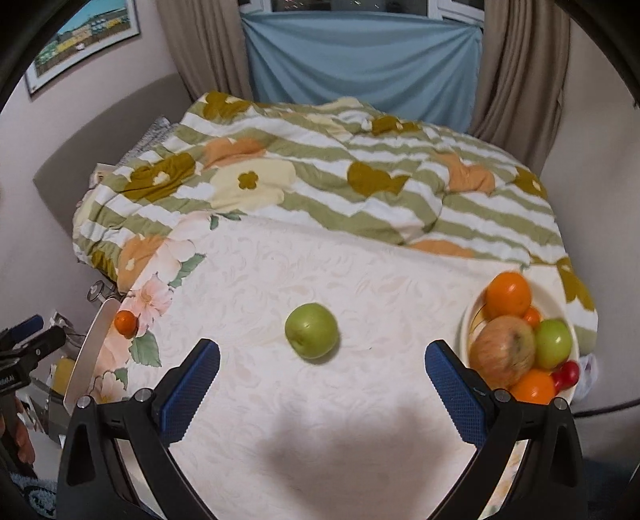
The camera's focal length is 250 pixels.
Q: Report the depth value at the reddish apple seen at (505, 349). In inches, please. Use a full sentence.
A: In this image, the depth of the reddish apple seen at (505, 349) is roughly 6.5 inches.
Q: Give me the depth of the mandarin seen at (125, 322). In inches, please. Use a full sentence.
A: The mandarin seen at (125, 322) has a depth from the camera of 9.9 inches.
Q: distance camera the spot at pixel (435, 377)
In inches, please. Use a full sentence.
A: The spot at pixel (435, 377) sits 3.7 inches from the camera.
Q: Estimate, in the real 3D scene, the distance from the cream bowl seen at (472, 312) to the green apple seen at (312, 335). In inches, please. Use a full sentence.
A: The estimated distance from the green apple seen at (312, 335) to the cream bowl seen at (472, 312) is 6.8 inches.
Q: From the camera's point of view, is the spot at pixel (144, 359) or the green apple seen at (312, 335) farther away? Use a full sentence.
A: Between the green apple seen at (312, 335) and the spot at pixel (144, 359), the greater distance from the camera belongs to the spot at pixel (144, 359).
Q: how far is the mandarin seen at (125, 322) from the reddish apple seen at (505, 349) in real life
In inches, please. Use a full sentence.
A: distance from the reddish apple seen at (505, 349) to the mandarin seen at (125, 322) is roughly 17.2 inches
